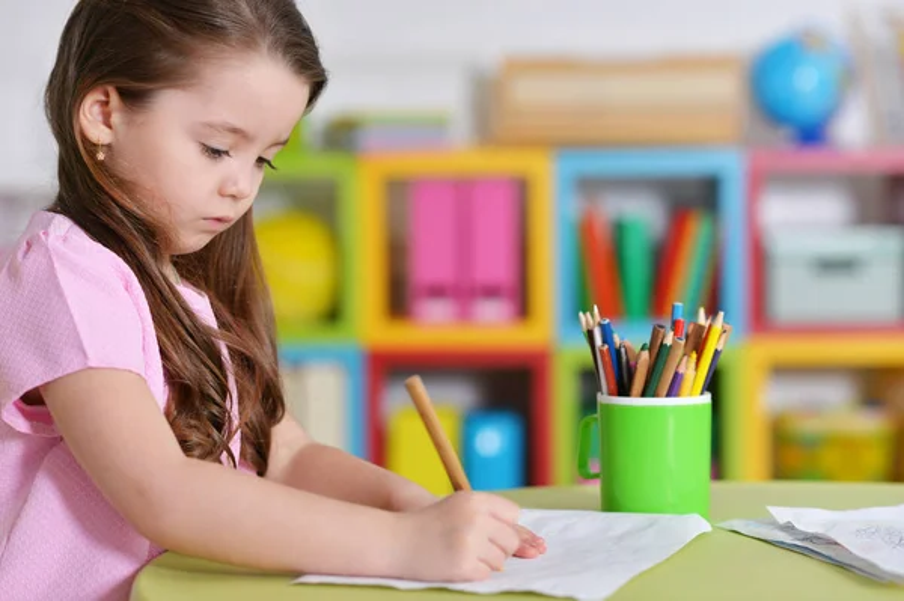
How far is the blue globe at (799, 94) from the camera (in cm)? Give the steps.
Edge pixels: (802, 31), (802, 144)
Actual size ≈ 26.0 cm
Size in the image = 144 - 31 = 113 px
Focal length ≈ 2170 px
Depth = focal length * actual size / size in the image = 2170 * 26.0 / 113 = 499.3 cm
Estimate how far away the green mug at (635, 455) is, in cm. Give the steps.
Edge pixels: (576, 457), (711, 457)
Actual size ≈ 15.0 cm
Size in the image = 711 - 576 = 135 px
Depth = focal length * actual size / size in the image = 2170 * 15.0 / 135 = 241.1 cm
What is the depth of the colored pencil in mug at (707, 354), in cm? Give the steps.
Edge pixels: (721, 311), (693, 396)
Actual size ≈ 10.1 cm
Size in the image = sqrt((721 - 693)^2 + (396 - 311)^2) = 89 px
Depth = focal length * actual size / size in the image = 2170 * 10.1 / 89 = 246.3 cm
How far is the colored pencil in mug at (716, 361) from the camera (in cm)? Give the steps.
Edge pixels: (728, 324), (704, 391)
Actual size ≈ 8.1 cm
Size in the image = sqrt((728 - 704)^2 + (391 - 324)^2) = 71 px
Depth = focal length * actual size / size in the image = 2170 * 8.1 / 71 = 247.6 cm
